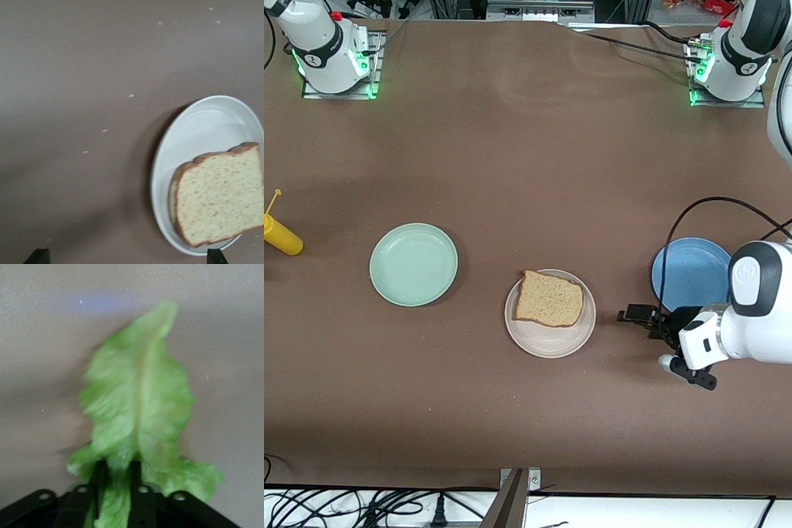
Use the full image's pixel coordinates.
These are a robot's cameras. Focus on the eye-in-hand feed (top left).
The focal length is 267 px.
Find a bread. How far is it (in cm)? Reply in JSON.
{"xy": [219, 195], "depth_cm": 32.9}
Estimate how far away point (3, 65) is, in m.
0.215
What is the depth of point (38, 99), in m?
0.233
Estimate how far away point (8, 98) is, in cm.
22.0
